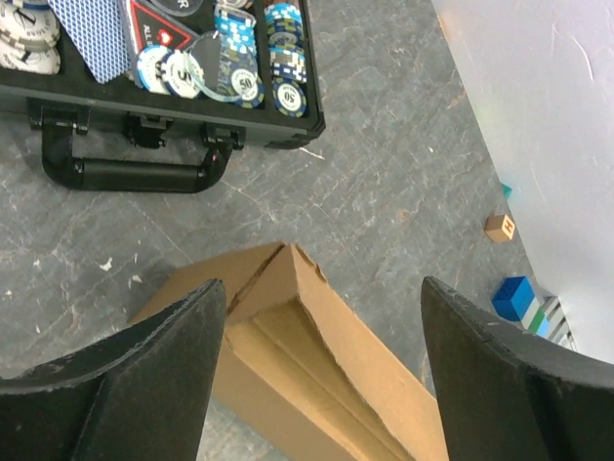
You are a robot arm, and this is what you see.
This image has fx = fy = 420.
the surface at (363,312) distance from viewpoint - 19 inches
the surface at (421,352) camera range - 21 inches
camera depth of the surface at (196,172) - 15 inches
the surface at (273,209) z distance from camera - 17 inches
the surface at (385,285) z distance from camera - 20 inches
